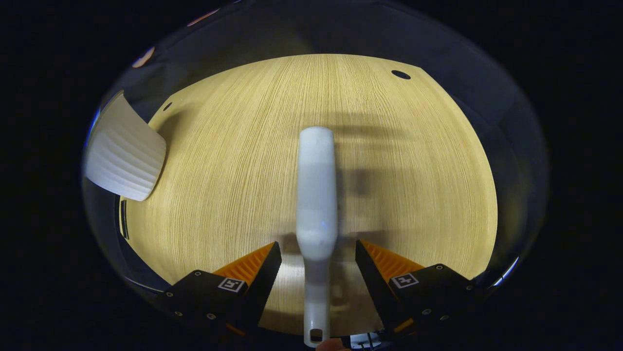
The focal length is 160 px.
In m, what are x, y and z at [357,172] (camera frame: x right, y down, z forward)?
(0.056, -0.024, 0.173)

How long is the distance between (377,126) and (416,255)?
190 mm

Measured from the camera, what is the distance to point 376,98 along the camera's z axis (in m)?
0.205

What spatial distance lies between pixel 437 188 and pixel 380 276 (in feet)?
0.504

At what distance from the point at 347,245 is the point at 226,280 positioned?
0.120 meters

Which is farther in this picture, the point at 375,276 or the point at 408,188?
the point at 408,188

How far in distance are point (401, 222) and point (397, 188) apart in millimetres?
43

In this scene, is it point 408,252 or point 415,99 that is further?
point 415,99

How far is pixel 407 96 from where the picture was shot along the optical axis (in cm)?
20.4

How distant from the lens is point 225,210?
0.568 feet

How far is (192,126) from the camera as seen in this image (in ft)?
0.759

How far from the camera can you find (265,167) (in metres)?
0.184

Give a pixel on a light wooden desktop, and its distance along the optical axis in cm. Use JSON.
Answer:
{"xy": [233, 161], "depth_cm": 19.2}

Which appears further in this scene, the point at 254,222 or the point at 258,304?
the point at 254,222

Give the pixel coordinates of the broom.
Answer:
(317,195)

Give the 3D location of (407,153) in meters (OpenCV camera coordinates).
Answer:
(0.129, -0.055, 0.173)

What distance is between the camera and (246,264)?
102 millimetres

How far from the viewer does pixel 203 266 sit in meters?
0.154

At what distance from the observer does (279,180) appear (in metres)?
0.178
